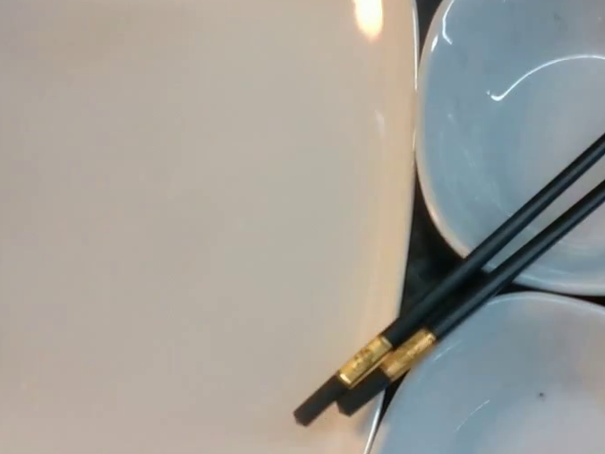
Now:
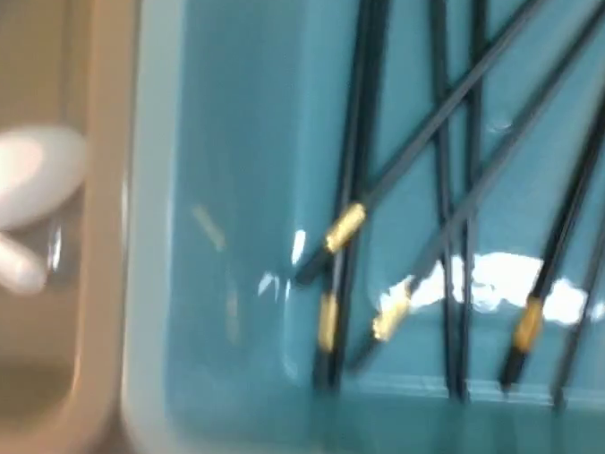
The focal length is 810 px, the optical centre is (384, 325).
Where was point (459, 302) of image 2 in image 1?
out of view
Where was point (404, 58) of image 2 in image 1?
out of view
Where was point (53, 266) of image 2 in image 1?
out of view
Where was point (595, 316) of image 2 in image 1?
out of view
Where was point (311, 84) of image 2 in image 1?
out of view
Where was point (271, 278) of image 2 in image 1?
out of view
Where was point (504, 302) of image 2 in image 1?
out of view
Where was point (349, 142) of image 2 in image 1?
out of view
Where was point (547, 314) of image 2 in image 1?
out of view
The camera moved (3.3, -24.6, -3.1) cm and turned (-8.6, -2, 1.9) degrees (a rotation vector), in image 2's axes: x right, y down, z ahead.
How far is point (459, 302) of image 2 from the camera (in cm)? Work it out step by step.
Match in image 1: out of view, so can't triangulate
Depth by eye ≈ 33.4 cm
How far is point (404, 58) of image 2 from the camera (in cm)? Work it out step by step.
Match in image 1: out of view, so can't triangulate
Depth by eye ≈ 33.4 cm
